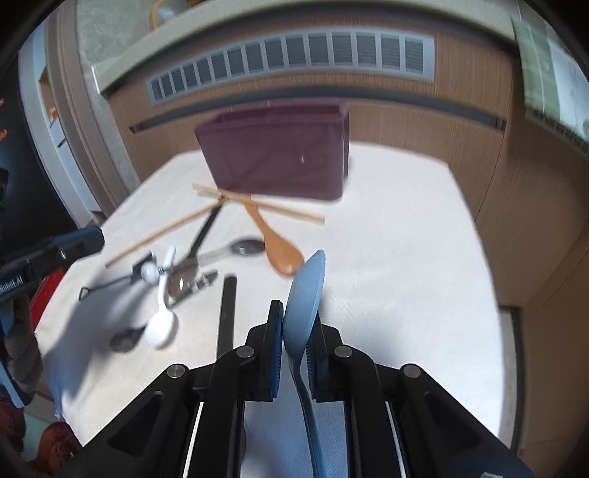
the blue spoon located at (303, 294) depth from viewpoint:
10 cm
the surface at (460, 393) depth from viewpoint:
11 cm
measured depth of the surface at (291, 399):
13 cm
